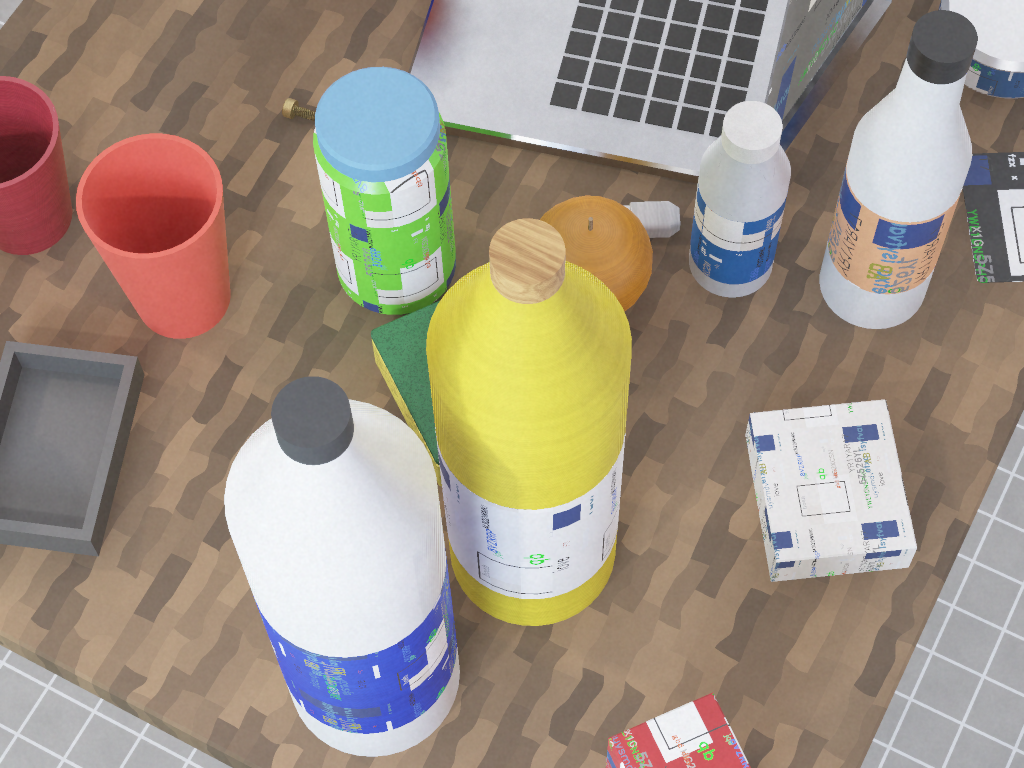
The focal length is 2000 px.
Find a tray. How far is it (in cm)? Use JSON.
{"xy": [62, 443], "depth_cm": 109.1}
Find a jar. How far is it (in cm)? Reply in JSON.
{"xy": [386, 189], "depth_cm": 100.6}
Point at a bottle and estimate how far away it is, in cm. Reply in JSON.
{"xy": [740, 202], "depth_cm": 104.1}
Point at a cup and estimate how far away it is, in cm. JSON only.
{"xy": [159, 215], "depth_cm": 110.6}
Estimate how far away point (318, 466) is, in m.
0.763
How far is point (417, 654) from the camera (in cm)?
90.7
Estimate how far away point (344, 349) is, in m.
1.117
